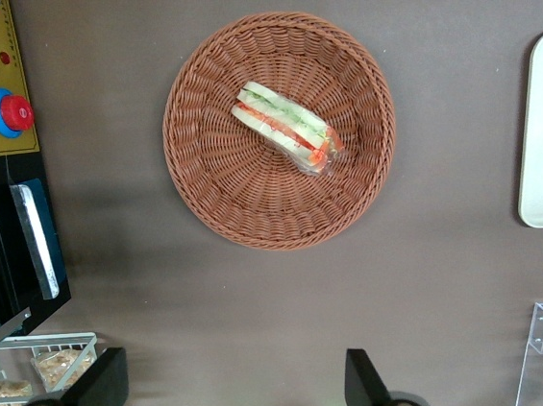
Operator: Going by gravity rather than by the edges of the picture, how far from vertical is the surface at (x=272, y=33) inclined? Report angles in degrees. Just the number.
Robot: 30
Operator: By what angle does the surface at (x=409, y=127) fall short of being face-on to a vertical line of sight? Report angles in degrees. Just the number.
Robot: 0
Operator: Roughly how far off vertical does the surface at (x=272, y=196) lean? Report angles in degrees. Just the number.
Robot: 88
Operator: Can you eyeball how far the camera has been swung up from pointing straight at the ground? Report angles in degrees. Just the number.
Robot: 14
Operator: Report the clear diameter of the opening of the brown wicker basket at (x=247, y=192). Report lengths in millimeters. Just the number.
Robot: 274
